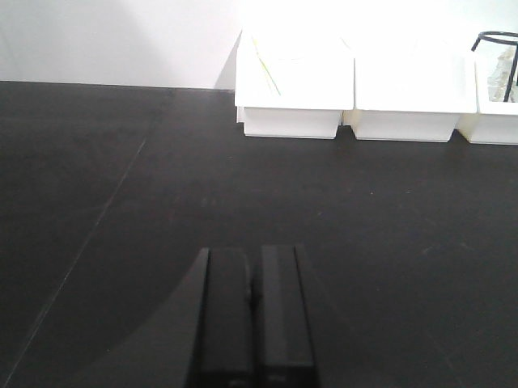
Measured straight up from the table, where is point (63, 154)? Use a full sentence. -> Point (63, 154) is 0.0 inches above the table.
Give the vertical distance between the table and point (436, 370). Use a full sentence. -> Relative to the table, the height of point (436, 370) is 0.0 inches.
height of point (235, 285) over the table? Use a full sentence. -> Point (235, 285) is 6.7 inches above the table.
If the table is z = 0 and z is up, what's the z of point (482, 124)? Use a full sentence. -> Measured up from the table, point (482, 124) is at 1.3 inches.
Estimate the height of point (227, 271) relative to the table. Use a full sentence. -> Measured up from the table, point (227, 271) is at 6.6 inches.
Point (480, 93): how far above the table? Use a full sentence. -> Measured up from the table, point (480, 93) is at 2.8 inches.
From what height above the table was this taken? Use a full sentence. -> The camera is 9.5 inches above the table.
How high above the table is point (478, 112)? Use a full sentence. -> Relative to the table, the height of point (478, 112) is 2.1 inches.
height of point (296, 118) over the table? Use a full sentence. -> Measured up from the table, point (296, 118) is at 1.3 inches.
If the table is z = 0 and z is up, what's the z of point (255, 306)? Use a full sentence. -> Measured up from the table, point (255, 306) is at 6.7 inches.
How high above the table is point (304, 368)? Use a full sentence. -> Relative to the table, the height of point (304, 368) is 7.0 inches.
